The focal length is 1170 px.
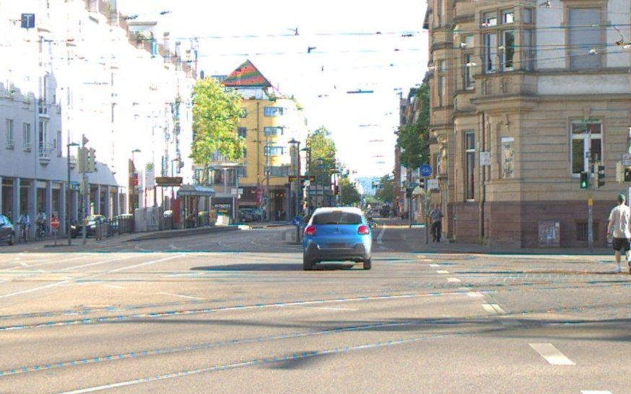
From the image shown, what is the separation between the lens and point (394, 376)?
34.9 feet

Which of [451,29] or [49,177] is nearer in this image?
[451,29]

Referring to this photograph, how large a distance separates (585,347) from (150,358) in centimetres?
474

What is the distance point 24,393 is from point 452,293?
1226 cm

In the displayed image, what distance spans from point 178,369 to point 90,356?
5.13ft

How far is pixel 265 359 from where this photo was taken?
12.0 meters

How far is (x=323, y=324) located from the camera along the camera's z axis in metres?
15.5

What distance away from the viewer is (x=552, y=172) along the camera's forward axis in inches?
1733

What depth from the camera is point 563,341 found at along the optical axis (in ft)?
43.2

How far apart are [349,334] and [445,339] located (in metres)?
1.38

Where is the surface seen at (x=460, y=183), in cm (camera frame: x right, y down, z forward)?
(640, -53, 5140)

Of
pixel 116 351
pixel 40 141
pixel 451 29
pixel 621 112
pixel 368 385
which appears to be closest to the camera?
pixel 368 385

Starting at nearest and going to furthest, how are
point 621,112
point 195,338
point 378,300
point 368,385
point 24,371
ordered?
point 368,385
point 24,371
point 195,338
point 378,300
point 621,112

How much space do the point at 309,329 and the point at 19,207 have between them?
57633mm

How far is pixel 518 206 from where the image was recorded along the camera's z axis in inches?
1738

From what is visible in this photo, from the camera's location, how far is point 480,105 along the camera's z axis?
44.9m

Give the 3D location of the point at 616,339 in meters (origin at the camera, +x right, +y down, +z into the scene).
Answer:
(3.48, 1.57, 13.37)

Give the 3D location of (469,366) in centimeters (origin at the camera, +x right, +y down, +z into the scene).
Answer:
(150, 157, 1135)

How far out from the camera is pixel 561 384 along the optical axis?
33.3 ft

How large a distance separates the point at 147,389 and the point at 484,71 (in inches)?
1438

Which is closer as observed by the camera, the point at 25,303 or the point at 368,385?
the point at 368,385

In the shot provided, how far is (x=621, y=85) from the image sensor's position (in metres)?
43.5

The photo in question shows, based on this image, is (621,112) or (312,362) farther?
(621,112)
